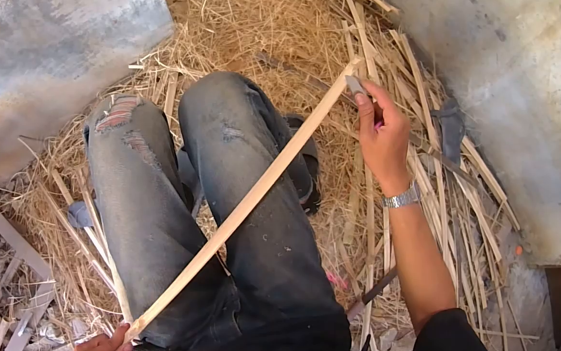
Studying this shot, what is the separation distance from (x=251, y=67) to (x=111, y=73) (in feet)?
1.453

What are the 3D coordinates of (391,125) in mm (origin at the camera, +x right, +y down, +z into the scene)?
(153, -62, 381)

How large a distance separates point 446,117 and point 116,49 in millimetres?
1062

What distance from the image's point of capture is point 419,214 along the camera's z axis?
0.396 metres

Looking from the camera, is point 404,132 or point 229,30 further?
point 229,30

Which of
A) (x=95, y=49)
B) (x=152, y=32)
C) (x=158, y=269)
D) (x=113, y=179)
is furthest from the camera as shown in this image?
(x=152, y=32)

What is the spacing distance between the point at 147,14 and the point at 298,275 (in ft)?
2.401

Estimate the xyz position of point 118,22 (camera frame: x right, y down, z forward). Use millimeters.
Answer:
(-408, -396, 611)

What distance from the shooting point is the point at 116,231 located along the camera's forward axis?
1.084 ft

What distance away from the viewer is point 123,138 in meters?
0.305

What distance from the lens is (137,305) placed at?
0.371 meters

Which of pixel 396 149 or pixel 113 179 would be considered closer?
pixel 113 179

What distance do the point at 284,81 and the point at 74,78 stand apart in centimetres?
62.2

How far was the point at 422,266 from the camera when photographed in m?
0.400

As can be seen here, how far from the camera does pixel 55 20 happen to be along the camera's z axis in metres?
0.460

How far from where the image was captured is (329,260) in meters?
0.829

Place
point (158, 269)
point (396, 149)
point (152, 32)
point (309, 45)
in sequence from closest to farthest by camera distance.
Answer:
point (158, 269)
point (396, 149)
point (152, 32)
point (309, 45)

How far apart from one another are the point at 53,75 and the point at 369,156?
2.579 feet

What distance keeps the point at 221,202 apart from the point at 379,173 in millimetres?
225

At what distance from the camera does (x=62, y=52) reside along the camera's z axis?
55.4 cm

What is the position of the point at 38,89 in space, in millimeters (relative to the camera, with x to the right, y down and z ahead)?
(-651, -223, 585)

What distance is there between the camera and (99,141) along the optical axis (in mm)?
303

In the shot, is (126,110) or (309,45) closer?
(126,110)
